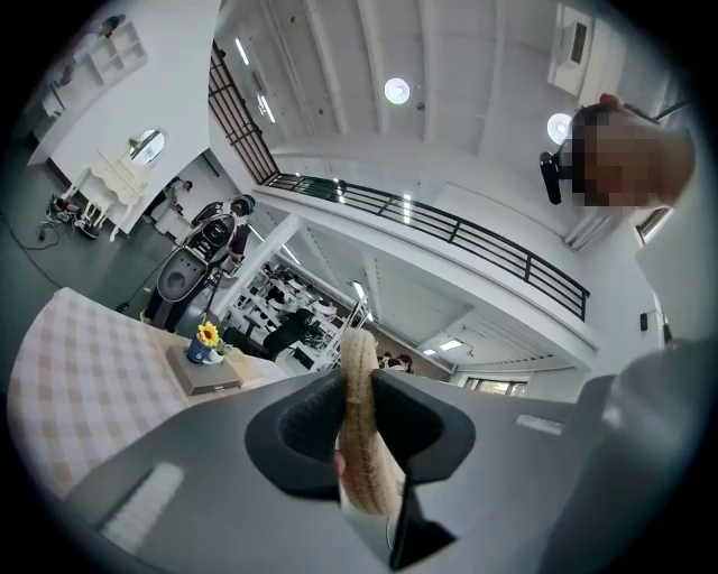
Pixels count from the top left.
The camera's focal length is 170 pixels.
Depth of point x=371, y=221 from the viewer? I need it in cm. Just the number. 237.9
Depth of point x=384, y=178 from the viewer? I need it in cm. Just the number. 536.1
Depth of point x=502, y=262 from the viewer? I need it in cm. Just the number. 208.1
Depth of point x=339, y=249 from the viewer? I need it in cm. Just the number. 385.9
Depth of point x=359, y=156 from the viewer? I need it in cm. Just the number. 398.1
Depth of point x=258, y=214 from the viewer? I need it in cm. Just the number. 513.2
